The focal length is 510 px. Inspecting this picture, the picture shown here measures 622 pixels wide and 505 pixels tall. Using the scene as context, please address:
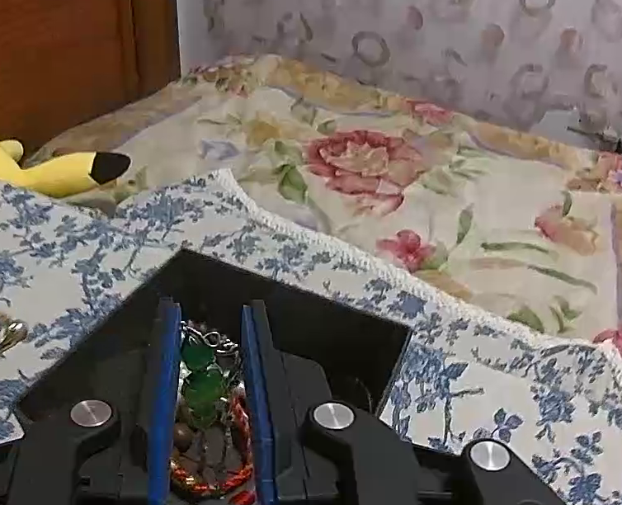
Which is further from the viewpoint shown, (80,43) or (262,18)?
(262,18)

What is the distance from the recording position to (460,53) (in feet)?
5.926

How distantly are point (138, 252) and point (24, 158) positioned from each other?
837 mm

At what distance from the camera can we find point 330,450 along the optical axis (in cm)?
8.1

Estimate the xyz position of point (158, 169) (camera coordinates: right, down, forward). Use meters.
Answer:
(-0.281, -0.153, 0.905)

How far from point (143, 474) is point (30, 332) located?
0.254 metres

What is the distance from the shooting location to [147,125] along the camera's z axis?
1.021 metres

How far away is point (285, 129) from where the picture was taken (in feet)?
3.743

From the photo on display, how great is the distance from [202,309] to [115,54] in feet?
3.688

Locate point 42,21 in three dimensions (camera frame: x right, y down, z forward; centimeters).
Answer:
(-56.9, -49.6, 90.5)

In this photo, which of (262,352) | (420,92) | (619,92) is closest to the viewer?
(262,352)

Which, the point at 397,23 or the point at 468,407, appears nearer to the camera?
the point at 468,407

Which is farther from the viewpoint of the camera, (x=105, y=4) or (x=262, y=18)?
(x=262, y=18)

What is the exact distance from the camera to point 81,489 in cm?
6.6

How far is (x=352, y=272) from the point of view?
0.749 metres

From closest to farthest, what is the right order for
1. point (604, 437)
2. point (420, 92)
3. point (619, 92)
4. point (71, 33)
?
point (604, 437) < point (71, 33) < point (619, 92) < point (420, 92)

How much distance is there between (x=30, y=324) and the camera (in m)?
0.284

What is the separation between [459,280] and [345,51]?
4.847 ft

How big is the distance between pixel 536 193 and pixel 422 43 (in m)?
1.079

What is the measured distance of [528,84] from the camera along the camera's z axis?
5.808 ft

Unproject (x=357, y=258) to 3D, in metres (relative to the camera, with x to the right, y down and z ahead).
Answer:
(0.071, 0.010, 0.773)

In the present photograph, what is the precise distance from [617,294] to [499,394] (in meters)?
0.643

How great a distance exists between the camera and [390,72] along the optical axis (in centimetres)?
195.4
